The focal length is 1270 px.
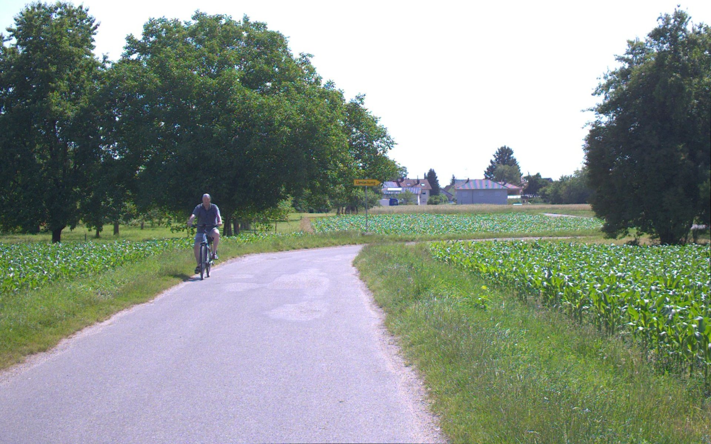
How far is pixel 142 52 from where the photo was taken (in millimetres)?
70666

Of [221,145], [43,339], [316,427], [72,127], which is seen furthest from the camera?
[72,127]

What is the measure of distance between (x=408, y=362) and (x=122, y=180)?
5605cm

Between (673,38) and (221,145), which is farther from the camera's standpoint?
(221,145)

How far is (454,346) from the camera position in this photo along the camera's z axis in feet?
40.0

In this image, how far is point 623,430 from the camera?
298 inches

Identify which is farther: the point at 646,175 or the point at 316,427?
the point at 646,175

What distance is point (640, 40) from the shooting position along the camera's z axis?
188 feet

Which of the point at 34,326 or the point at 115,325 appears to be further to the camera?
the point at 115,325

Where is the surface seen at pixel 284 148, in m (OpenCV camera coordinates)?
(-3.45, -3.43, 63.38)

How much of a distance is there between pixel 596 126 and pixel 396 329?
43821mm

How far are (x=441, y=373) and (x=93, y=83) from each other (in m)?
61.7

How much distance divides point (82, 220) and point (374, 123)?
1691 cm

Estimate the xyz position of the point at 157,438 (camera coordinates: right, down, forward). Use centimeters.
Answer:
(-128, 144, 832)

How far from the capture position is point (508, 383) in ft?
29.3

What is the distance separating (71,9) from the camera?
69.3 meters

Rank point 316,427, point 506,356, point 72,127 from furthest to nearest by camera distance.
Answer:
point 72,127
point 506,356
point 316,427

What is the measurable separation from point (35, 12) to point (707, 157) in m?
37.4

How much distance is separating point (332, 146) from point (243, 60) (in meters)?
7.02

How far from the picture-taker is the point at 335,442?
27.2 feet

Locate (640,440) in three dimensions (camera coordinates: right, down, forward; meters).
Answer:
(1.63, 1.26, 7.22)

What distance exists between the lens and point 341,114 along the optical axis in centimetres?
6514

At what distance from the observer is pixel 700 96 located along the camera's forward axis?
171ft
